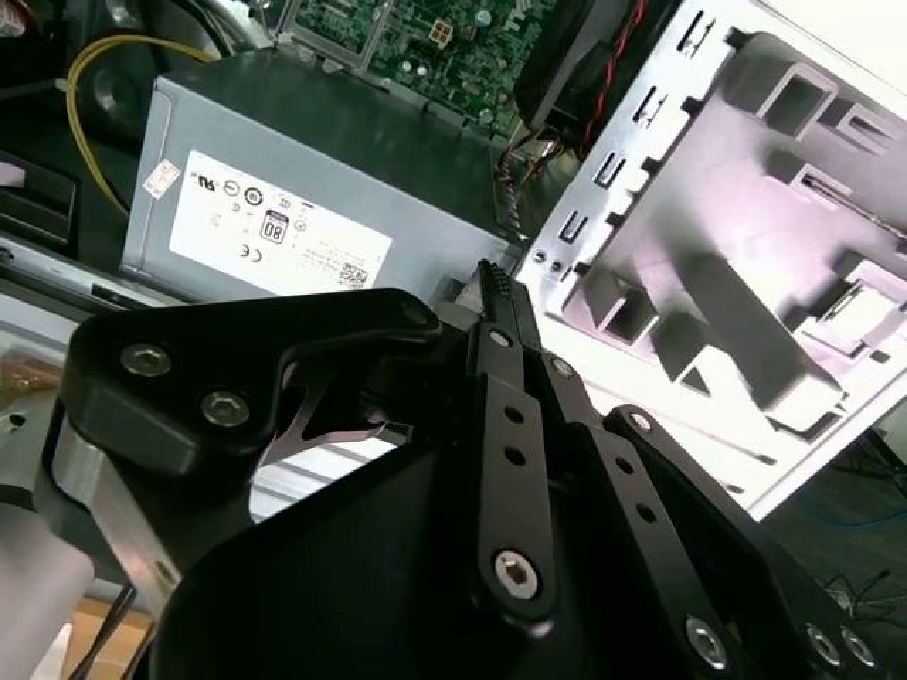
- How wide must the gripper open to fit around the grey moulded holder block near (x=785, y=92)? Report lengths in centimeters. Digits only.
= 5.0
